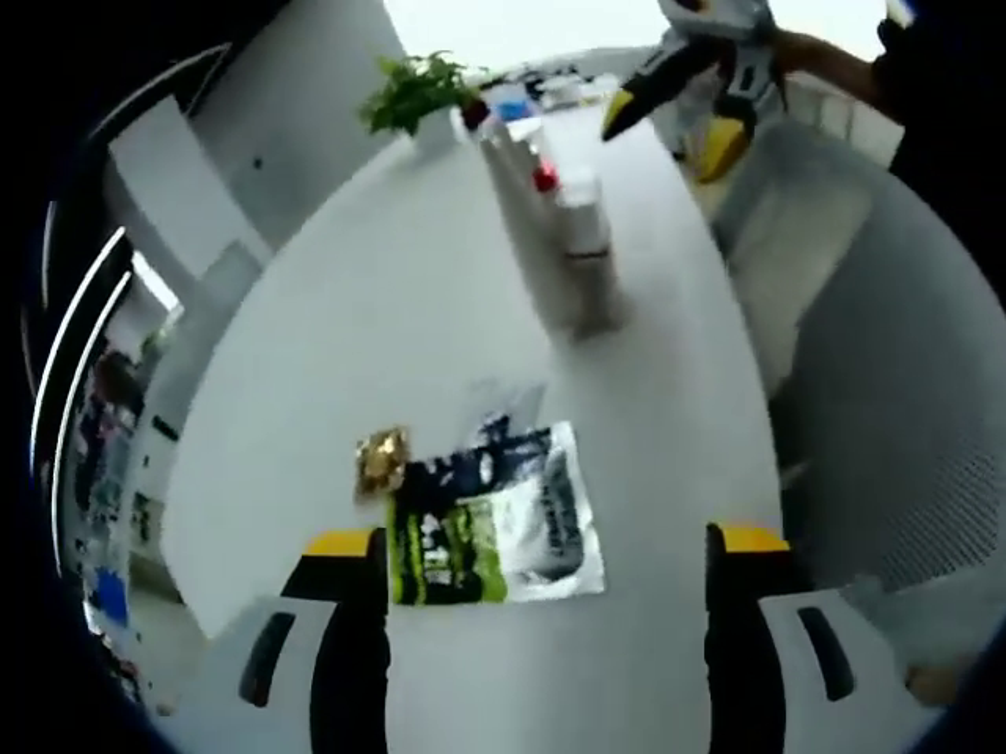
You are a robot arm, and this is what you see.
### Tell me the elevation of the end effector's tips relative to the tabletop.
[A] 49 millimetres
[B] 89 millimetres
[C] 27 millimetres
[B]

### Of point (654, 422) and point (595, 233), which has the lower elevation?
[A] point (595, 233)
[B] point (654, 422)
[B]

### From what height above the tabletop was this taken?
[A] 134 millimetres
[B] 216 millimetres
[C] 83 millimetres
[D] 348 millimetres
[B]

